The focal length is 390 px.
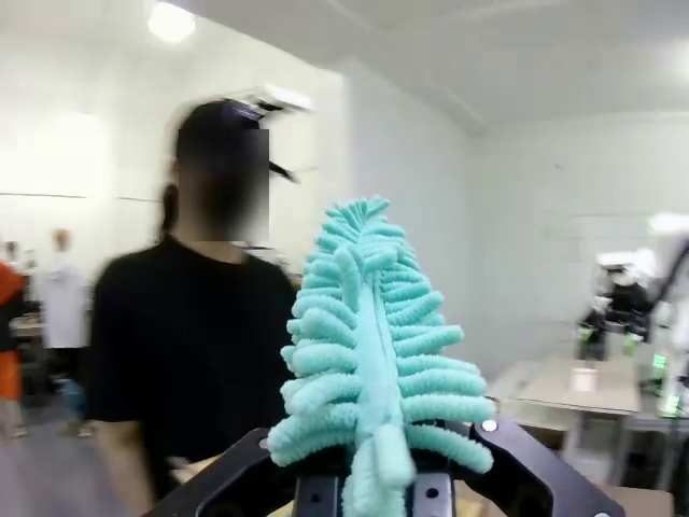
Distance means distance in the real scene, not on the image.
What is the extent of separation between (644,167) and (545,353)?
5.759 feet

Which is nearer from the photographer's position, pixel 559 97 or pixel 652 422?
pixel 652 422

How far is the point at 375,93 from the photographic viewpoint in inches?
82.32

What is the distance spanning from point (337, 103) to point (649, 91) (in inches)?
86.70

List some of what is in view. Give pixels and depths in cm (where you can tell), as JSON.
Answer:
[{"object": "duster", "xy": [371, 366]}, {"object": "person", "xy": [184, 345], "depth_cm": 57.5}]

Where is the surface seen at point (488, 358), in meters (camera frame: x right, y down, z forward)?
(1.216, 0.713, 3.297)

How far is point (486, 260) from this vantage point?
326.3 cm

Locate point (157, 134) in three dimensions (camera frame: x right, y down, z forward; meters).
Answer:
(-2.480, -1.837, 4.294)

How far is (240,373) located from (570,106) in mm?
2933

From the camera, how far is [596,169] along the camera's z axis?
260.9cm

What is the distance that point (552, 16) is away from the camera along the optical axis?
4.581 feet

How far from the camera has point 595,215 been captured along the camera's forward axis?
104.30 inches

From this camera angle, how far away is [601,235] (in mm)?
2634

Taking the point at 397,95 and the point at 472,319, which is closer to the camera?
the point at 397,95

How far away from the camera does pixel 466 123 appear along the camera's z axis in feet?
9.513

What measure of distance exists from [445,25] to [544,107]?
4.415 feet

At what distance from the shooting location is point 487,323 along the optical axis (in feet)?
10.771

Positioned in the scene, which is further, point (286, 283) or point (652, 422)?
point (652, 422)
